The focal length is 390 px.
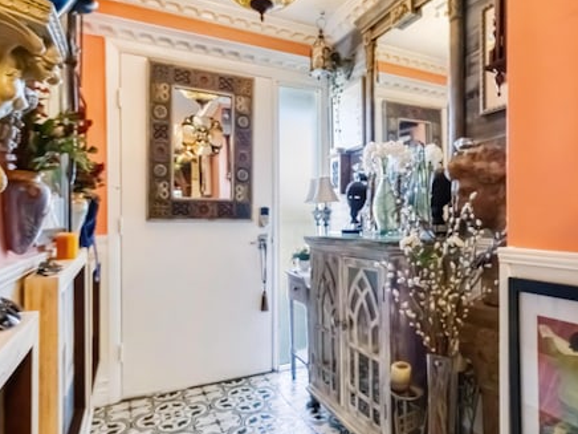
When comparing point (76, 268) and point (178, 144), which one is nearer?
point (76, 268)

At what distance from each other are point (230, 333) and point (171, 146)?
146 centimetres

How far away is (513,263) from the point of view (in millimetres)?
915

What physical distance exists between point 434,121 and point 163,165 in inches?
73.5

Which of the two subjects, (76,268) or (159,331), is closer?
(76,268)

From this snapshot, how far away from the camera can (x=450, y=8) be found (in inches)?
74.2

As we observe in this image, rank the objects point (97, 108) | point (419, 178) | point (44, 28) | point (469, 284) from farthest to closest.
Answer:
point (97, 108)
point (419, 178)
point (469, 284)
point (44, 28)

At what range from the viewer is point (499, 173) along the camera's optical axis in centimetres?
133

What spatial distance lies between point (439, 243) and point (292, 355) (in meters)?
2.02

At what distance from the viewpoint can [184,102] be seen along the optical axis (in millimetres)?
2985

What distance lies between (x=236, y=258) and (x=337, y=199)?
0.94 m

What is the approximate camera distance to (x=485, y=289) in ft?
4.26

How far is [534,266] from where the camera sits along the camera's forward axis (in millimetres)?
859

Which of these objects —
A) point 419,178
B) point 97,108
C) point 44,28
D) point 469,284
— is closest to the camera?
point 44,28

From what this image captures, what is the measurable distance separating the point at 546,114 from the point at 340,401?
178 cm

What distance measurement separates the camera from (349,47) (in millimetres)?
2916

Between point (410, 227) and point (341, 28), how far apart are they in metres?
1.93

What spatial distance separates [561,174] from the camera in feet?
2.71

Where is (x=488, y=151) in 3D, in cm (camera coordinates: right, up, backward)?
(73, 24, -136)

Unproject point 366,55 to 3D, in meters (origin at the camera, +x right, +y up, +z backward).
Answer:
(0.54, 1.09, -2.64)

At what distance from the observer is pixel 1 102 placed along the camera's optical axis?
1.54ft

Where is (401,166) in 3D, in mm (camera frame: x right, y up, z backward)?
(576, 256, -1941)

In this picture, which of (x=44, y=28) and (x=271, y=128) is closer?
(x=44, y=28)
